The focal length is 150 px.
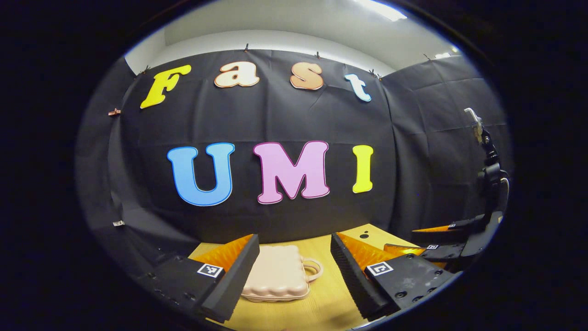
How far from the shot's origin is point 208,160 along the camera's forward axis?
0.56 metres

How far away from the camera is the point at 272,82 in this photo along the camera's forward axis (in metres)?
0.63

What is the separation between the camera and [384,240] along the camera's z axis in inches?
24.43

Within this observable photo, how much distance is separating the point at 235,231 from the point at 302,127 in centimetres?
66.8

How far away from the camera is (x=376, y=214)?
836 millimetres

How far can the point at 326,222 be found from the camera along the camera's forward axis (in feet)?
2.46

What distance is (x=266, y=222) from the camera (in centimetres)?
66.6

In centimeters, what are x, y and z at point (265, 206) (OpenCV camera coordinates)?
(-14.7, 19.6, 65.7)

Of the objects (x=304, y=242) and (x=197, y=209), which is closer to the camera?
(x=197, y=209)

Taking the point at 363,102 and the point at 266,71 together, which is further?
the point at 363,102

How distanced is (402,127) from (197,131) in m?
1.22

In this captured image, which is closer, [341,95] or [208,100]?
[208,100]

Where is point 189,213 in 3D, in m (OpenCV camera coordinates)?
(-0.535, 0.252, 0.560)

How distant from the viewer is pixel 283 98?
0.66m

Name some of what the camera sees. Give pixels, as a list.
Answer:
- closed suitcase (275, 276)

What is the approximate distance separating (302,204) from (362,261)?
0.64m

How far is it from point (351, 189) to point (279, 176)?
1.308 feet

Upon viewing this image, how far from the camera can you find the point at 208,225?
1.945 ft
